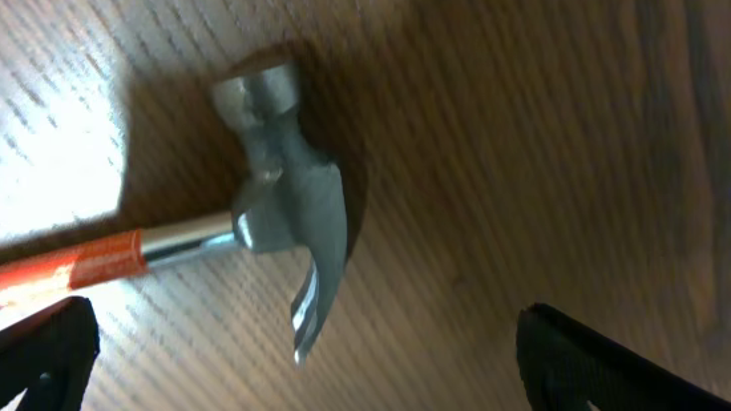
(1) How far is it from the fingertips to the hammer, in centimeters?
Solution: 2.7cm.
